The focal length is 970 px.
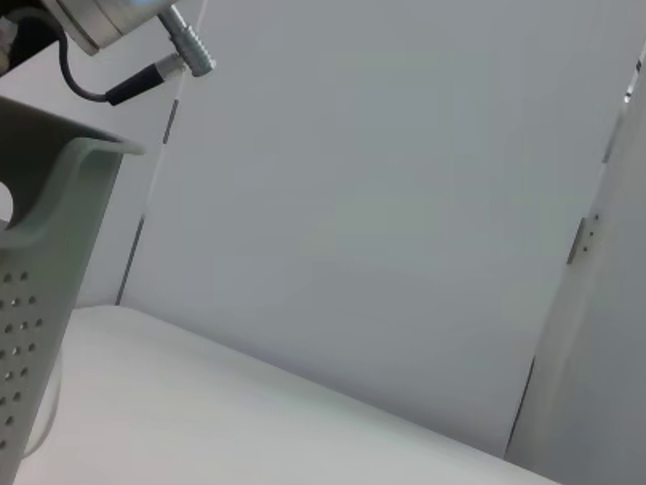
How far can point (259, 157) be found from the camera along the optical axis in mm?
929

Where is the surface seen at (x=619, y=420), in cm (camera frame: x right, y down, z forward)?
(27.4, 16.4, 90.5)

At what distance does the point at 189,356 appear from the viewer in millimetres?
856

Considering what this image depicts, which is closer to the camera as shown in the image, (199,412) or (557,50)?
(199,412)

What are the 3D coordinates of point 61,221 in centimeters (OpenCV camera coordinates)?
(-9.6, -0.8, 35.8)

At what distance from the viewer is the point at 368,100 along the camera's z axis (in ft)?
2.961

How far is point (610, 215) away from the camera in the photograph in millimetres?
890

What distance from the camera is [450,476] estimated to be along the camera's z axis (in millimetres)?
756

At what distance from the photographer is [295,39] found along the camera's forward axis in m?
0.916

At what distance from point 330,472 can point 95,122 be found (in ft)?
1.193

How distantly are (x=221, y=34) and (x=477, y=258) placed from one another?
12.72 inches

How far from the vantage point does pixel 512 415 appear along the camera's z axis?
890 mm

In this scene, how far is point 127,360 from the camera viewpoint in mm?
784

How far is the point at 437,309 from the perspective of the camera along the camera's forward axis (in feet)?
2.940

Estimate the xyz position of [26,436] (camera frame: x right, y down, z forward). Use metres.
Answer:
(-0.121, 0.079, 0.402)

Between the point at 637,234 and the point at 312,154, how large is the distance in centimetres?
30.7

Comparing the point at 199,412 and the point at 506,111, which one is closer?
the point at 199,412

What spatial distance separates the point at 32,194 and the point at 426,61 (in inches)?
20.72

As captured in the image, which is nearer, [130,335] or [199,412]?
[199,412]

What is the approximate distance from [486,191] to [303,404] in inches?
9.99

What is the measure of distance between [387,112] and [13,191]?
510mm
